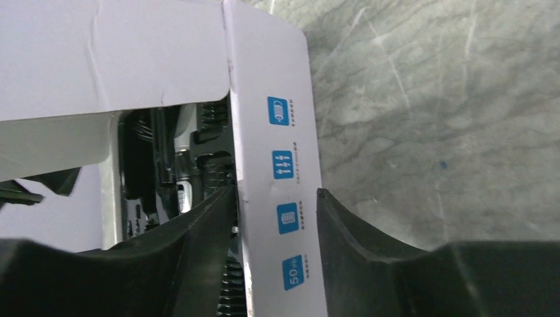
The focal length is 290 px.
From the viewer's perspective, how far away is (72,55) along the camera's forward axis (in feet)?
0.329

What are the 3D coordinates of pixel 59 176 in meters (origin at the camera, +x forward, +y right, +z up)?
(0.376, -0.299, -0.025)

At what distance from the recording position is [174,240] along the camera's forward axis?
0.254 feet

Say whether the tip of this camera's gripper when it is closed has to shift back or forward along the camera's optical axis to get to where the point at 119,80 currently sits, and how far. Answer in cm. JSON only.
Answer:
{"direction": "back", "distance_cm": 4.0}

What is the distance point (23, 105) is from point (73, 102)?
0.013 m

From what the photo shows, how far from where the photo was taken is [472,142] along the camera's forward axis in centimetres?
12.0

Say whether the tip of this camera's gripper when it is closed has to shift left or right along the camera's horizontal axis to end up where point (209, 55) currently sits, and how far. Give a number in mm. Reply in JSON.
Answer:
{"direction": "left", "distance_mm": 31}

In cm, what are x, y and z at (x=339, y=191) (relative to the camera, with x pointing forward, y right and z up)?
(17.1, 3.3, -2.1)

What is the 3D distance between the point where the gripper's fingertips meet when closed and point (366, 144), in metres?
0.057

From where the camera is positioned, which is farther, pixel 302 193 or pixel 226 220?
pixel 302 193

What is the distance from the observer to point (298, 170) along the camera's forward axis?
0.165 meters

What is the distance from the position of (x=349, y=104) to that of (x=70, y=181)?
40.1 cm

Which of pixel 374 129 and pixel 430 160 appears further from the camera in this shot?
pixel 374 129

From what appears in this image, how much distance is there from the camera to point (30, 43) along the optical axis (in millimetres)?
94

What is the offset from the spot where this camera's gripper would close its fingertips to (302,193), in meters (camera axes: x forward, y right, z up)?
(0.015, 0.015, -0.002)

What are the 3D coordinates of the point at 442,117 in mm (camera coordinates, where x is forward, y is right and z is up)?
(129, 71, 18)

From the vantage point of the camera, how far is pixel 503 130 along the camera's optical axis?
112mm

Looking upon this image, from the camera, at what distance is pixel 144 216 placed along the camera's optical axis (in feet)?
0.936

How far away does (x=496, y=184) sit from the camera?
11.4 centimetres

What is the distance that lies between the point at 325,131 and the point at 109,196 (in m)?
0.629

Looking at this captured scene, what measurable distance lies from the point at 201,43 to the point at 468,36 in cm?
11.9

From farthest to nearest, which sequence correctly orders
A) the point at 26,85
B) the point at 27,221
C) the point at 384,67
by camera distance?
the point at 27,221
the point at 384,67
the point at 26,85

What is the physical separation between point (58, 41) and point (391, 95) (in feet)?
0.465

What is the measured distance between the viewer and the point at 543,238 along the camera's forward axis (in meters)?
0.104

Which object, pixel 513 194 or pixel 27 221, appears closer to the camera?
pixel 513 194

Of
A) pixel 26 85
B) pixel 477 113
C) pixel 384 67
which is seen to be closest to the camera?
pixel 26 85
